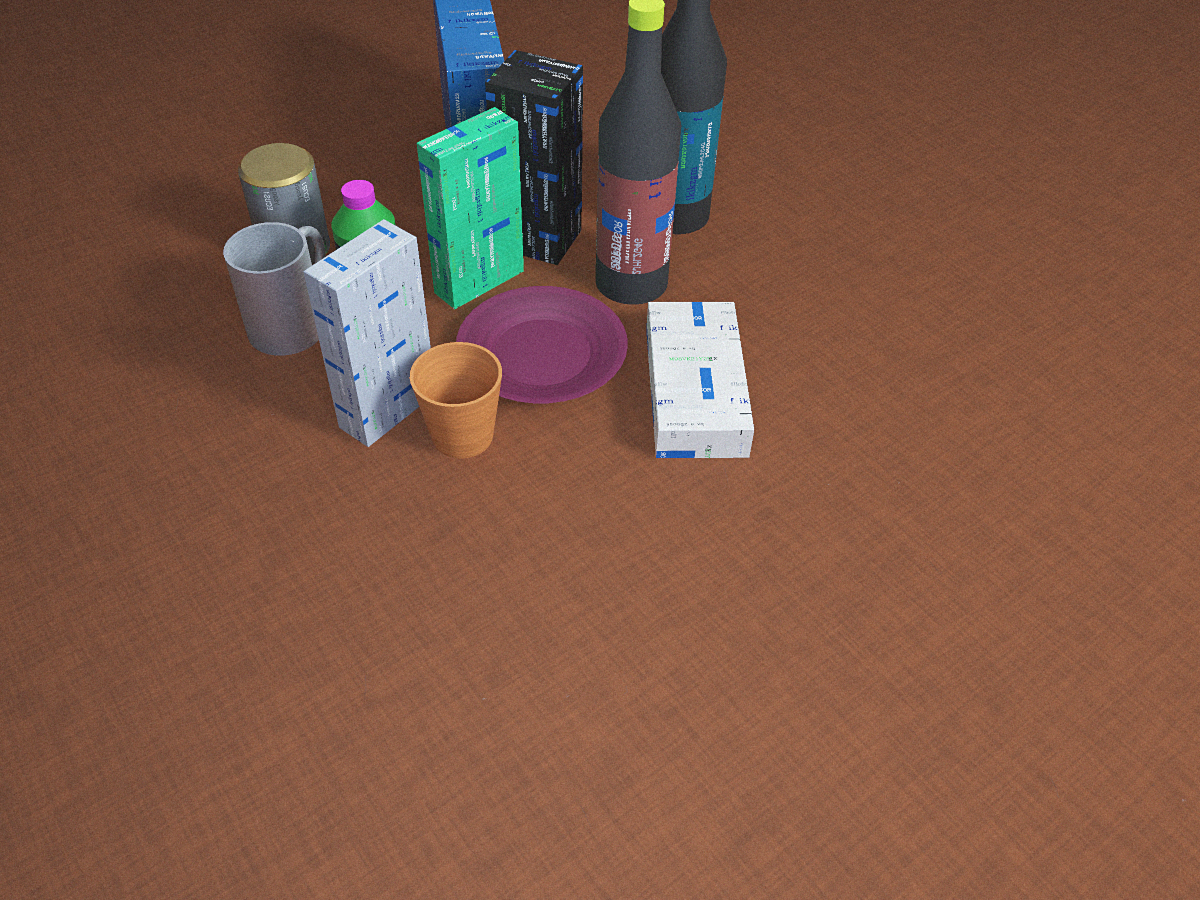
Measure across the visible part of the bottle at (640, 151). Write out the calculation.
Actual size ≈ 7.4 cm
Edge pixels: (598, 150), (678, 153)
Size in pixels = √((678 - 598)² + (153 - 150)²) = 80 px
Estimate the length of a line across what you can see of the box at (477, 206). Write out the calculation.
Actual size ≈ 9.8 cm
Edge pixels: (425, 213), (520, 202)
Size in pixels = √((520 - 425)² + (213 - 202)²) = 96 px
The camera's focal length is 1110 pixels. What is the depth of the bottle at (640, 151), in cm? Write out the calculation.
Depth = focal length · actual size / size in pixels = 1110 · 7.4 / 80 = 102.7 cm
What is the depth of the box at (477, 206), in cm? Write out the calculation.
Depth = focal length · actual size / size in pixels = 1110 · 9.8 / 96 = 113.3 cm
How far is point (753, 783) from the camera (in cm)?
79.6
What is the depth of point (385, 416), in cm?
99.8
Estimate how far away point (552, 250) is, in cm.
116.3
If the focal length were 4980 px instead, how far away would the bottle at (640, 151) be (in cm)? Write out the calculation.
Depth = focal length · actual size / size in pixels = 4980 · 7.4 / 80 = 460.6 cm
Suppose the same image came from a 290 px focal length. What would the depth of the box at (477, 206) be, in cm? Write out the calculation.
Depth = focal length · actual size / size in pixels = 290 · 9.8 / 96 = 29.6 cm
